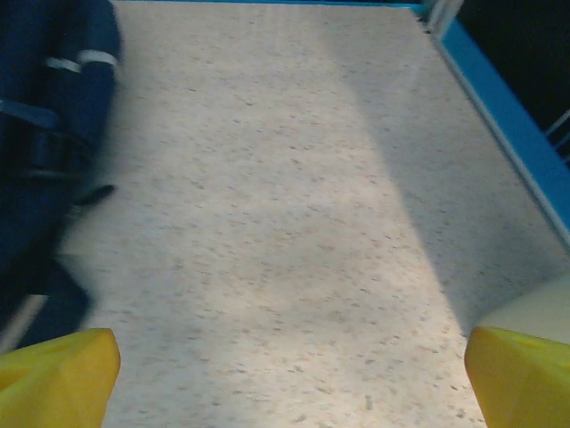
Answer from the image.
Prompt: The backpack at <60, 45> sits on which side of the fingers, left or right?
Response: left

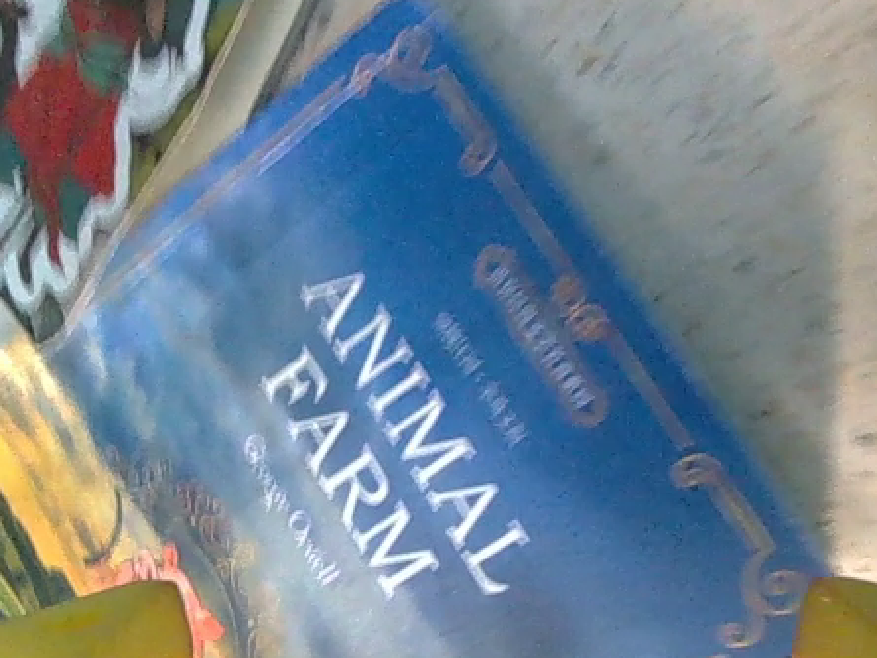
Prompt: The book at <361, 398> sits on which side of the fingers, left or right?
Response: left

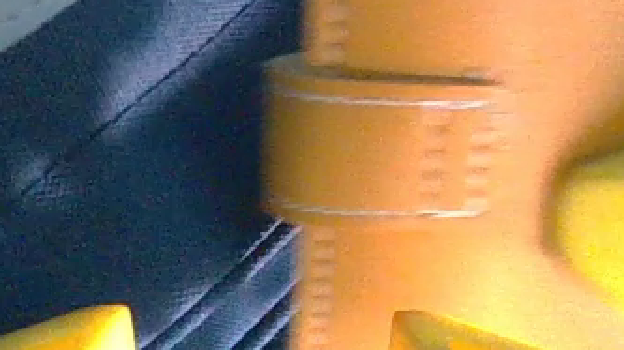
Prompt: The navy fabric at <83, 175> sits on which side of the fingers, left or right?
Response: left

